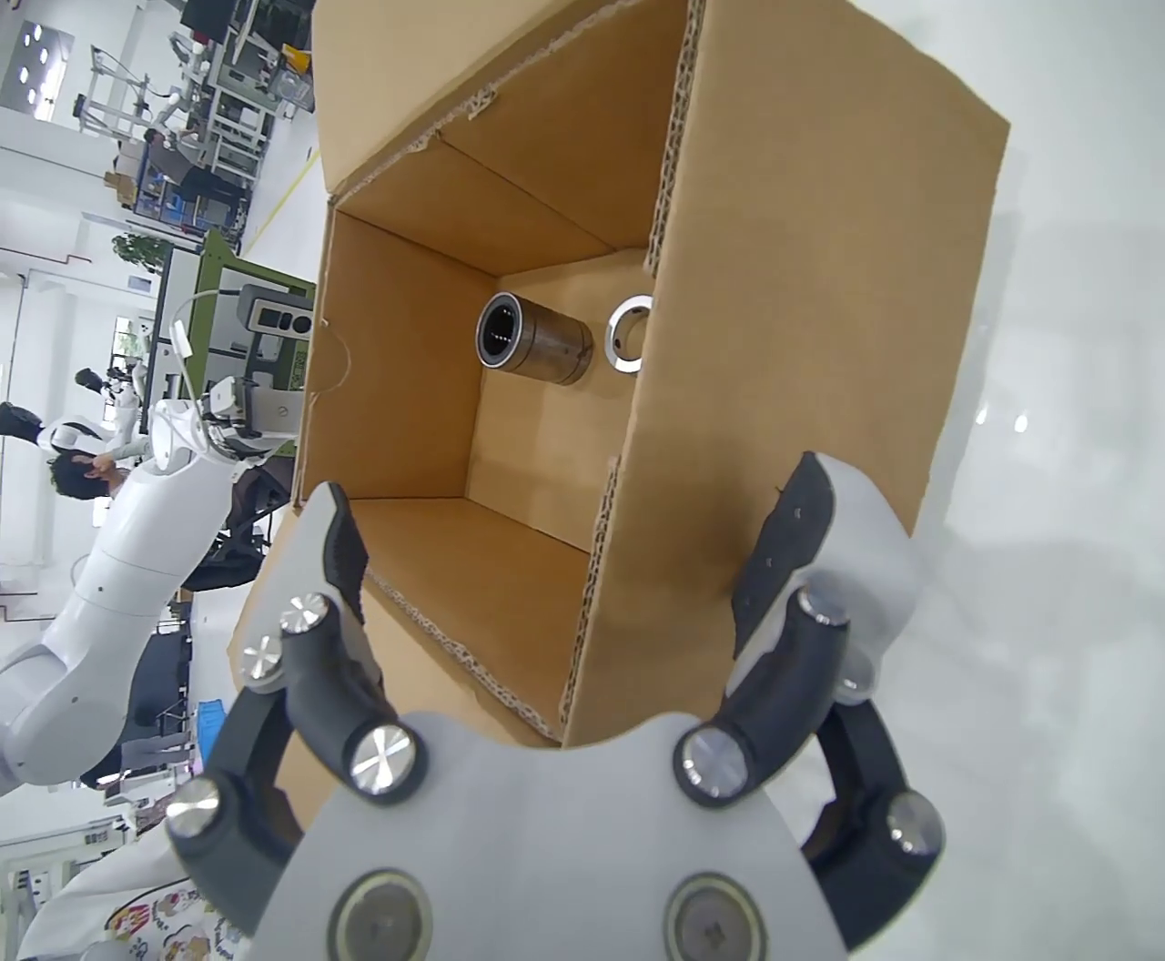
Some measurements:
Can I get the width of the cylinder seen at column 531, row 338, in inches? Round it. The true width of the cylinder seen at column 531, row 338 is 2 in.
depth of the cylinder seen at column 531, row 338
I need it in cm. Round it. Seen from the camera, the cylinder seen at column 531, row 338 lies at a depth of 28 cm.
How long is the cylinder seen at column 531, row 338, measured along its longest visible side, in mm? The object referred to as the cylinder seen at column 531, row 338 is roughly 84 mm long.
